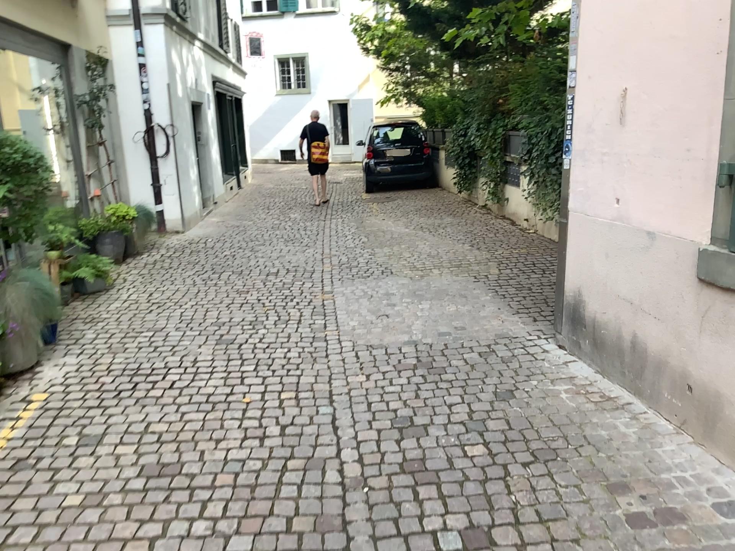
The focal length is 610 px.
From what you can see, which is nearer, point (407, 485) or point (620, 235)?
point (407, 485)

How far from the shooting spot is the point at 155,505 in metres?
2.44

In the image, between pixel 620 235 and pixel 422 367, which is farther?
pixel 422 367

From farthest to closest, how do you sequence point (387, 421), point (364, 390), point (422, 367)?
point (422, 367)
point (364, 390)
point (387, 421)

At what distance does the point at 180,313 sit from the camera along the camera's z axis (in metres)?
4.97

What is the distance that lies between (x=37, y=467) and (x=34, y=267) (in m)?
1.55

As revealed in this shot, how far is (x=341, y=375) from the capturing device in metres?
3.68

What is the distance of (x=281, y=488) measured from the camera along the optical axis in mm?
2555

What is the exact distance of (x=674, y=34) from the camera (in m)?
2.68

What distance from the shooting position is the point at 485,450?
2.77 metres

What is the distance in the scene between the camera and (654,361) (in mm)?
2963

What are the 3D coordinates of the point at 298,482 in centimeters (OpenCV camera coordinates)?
(-27, 88, 259)

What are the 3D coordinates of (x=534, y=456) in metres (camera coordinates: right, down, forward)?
(0.76, 0.80, 2.70)

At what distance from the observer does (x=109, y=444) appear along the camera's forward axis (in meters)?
2.90

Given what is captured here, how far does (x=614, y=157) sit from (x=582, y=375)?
4.00 ft

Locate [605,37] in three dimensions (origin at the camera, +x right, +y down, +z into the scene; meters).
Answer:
(1.27, -1.24, 3.16)

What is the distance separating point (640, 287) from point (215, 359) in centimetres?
258

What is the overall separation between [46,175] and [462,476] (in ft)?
10.4

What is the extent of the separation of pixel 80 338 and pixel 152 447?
5.99 ft

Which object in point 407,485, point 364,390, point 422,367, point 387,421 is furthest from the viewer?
point 422,367

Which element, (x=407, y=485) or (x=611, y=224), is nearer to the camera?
(x=407, y=485)

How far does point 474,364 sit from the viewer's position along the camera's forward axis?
3.74m

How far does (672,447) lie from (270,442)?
1823 millimetres
